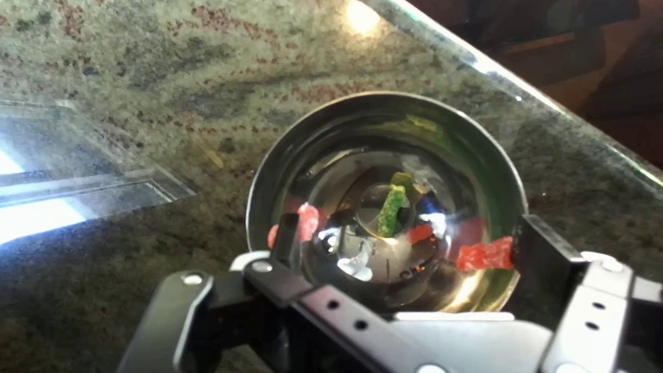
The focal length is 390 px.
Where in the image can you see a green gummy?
(392, 210)

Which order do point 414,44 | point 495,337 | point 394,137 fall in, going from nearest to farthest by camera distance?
point 495,337 → point 394,137 → point 414,44

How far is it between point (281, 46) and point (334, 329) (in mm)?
191

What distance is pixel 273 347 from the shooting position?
4.29 inches

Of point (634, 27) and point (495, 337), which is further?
point (634, 27)

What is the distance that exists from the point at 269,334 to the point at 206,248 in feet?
0.512

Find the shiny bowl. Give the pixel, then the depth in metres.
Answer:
[327,149], 0.195 metres

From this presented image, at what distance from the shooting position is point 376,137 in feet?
0.628

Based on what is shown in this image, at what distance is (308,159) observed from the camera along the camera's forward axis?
195 millimetres

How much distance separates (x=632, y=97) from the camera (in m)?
0.718

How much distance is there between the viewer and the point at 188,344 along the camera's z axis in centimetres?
8.6

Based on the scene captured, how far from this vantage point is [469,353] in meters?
0.085

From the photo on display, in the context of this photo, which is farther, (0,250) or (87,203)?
(0,250)

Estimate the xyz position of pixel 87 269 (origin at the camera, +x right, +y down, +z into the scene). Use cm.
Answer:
(-17.3, 5.9, 28.0)

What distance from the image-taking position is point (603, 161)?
8.16 inches

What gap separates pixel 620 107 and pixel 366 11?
0.735m

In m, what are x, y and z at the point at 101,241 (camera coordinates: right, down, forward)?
(-0.160, 0.039, 0.275)

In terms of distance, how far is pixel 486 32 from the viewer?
974 mm

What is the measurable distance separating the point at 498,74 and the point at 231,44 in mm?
155
